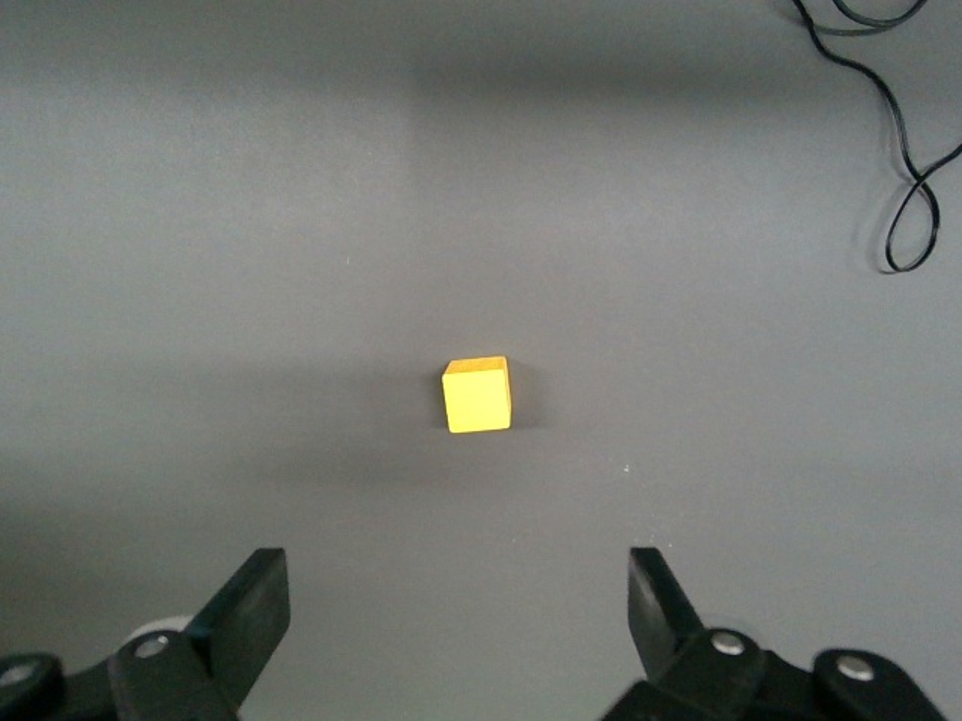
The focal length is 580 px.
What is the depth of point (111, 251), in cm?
51.7
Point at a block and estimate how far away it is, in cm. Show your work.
Location: (475, 383)
Endpoints: (445, 397), (508, 392)
Span in pixels = √((508 - 445)² + (397 - 392)²) = 63 px
True span ≈ 5.1 cm
Distance = focal length × true span / span in pixels = 580 × 5.1 / 63 = 47.0 cm
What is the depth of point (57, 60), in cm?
48.5
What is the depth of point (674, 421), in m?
0.520
